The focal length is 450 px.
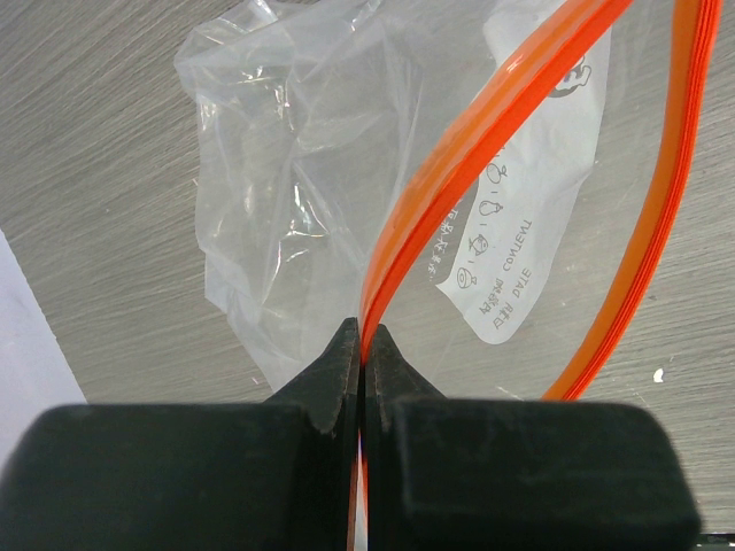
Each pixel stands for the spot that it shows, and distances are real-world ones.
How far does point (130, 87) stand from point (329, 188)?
0.179 m

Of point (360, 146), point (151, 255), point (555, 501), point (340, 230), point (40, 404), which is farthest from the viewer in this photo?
point (40, 404)

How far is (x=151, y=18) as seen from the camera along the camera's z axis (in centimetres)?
32.0

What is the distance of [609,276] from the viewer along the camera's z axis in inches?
10.48

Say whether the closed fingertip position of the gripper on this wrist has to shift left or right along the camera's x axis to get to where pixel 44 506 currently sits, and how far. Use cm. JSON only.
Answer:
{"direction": "left", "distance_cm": 2.0}

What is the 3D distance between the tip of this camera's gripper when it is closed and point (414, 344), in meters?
0.179

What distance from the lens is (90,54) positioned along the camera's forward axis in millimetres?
345

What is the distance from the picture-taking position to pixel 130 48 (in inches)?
13.08

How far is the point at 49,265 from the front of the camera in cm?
42.7

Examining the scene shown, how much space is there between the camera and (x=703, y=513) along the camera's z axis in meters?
0.286

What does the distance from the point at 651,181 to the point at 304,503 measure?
0.879 ft

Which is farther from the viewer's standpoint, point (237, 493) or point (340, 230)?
point (340, 230)

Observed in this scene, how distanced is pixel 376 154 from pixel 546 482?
0.277 metres

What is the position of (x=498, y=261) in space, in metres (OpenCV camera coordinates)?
(0.082, -0.010, 0.283)

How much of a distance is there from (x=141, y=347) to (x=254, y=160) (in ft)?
0.713

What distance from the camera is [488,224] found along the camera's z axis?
0.277 m

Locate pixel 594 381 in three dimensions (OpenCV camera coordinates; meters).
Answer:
(0.145, 0.066, 0.286)

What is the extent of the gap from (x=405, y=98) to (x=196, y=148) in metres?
0.163

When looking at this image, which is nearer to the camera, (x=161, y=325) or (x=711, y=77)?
(x=711, y=77)

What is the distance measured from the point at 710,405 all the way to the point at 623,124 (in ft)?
0.574

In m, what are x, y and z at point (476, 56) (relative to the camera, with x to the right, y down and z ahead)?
(0.062, -0.127, 0.258)

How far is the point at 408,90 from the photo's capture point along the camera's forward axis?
274 millimetres

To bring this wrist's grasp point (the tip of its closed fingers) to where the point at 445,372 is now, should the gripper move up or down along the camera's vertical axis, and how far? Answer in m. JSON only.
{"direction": "down", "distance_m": 0.050}

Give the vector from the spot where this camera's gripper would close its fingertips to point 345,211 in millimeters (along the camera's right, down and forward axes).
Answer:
(-13, -62, 160)

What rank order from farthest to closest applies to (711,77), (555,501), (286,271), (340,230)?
(286,271) > (340,230) > (711,77) > (555,501)

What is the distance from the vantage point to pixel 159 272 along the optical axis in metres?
0.383

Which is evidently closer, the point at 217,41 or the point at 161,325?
the point at 217,41
